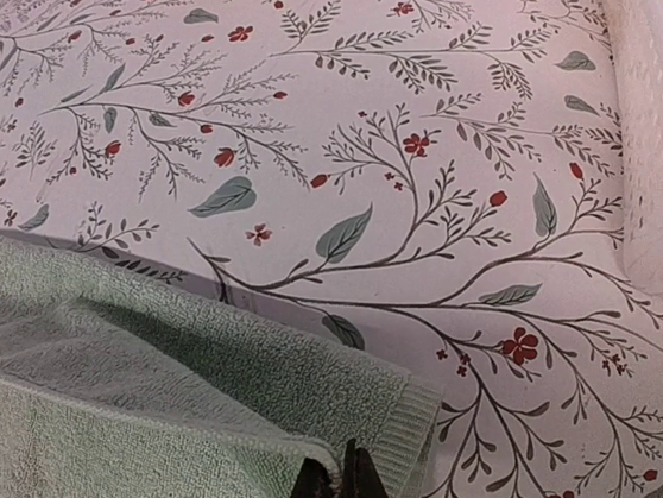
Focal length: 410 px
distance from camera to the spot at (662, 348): 5.6 in
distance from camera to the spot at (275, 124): 8.0 in
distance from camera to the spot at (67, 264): 6.7 in
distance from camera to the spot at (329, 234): 7.0 in
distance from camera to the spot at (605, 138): 7.2 in
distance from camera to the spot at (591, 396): 5.6 in
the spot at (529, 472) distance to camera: 5.3 in
